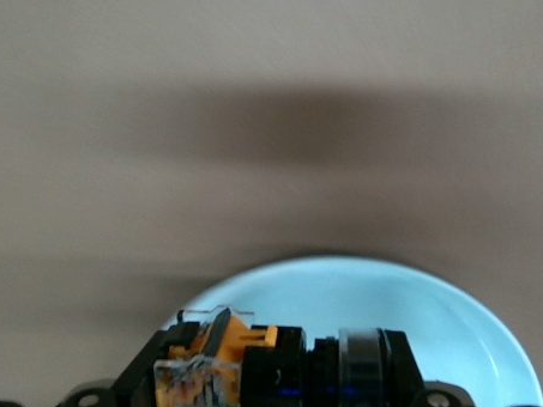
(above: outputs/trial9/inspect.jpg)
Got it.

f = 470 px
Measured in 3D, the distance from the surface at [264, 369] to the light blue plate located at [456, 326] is 4.5 inches.
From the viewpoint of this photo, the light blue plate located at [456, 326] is 8.0 inches away.
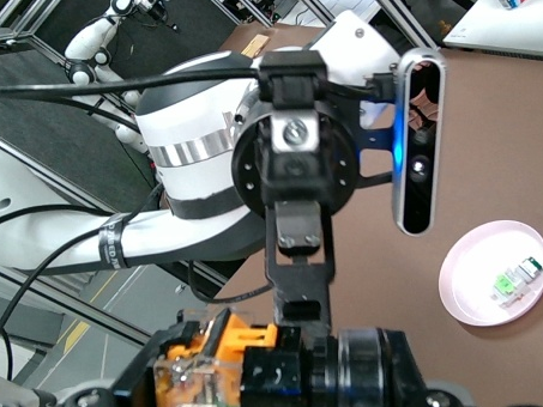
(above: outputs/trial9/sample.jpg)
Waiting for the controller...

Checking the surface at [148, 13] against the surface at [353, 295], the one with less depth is the surface at [353, 295].
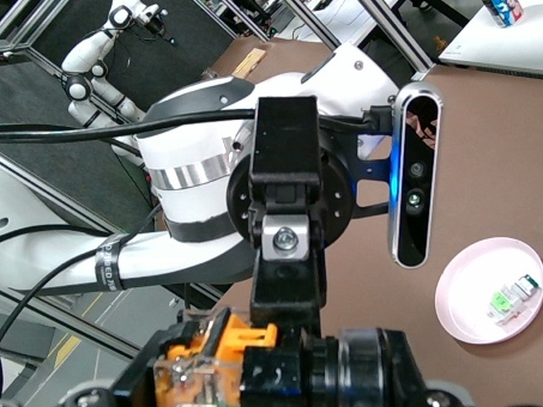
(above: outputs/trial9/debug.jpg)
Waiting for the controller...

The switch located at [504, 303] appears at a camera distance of 25.8 inches.
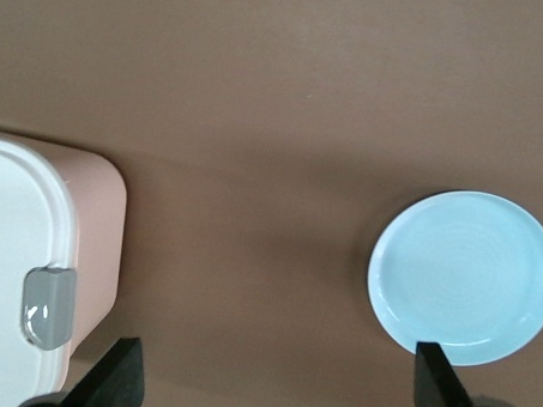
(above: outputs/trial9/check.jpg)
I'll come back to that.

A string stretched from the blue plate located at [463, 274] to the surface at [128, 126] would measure 14.9 inches.
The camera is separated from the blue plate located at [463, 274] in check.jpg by 18.1 inches.
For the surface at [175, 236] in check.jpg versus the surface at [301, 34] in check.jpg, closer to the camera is the surface at [301, 34] in check.jpg.
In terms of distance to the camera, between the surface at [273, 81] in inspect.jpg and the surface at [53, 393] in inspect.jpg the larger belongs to the surface at [53, 393] in inspect.jpg.
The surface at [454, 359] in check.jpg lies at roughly 18.5 inches from the camera.
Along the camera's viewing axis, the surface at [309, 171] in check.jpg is 18.5 inches out.
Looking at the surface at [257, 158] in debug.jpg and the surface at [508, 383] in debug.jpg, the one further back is the surface at [508, 383] in debug.jpg.
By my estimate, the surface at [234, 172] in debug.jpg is 9.7 inches from the camera.
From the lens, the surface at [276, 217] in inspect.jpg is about 7.9 inches away.
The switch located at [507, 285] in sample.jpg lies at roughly 25.8 inches from the camera.
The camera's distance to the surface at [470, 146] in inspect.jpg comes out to 7.3 inches.
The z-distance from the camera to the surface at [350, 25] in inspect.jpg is 6.9 inches.
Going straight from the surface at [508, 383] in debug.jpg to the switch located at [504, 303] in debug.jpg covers 4.3 inches.
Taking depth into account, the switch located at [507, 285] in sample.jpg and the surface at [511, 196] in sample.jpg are 7.4 inches apart.
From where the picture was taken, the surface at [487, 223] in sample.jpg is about 29.4 inches away.
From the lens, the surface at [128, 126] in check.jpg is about 19.5 inches away.
